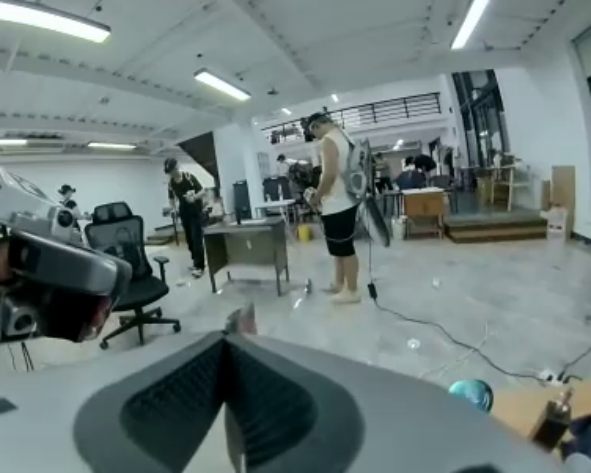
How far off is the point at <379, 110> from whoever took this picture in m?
Around 5.84 m
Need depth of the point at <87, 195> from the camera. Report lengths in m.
Around 3.60 m
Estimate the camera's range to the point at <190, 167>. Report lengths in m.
Around 5.12 m
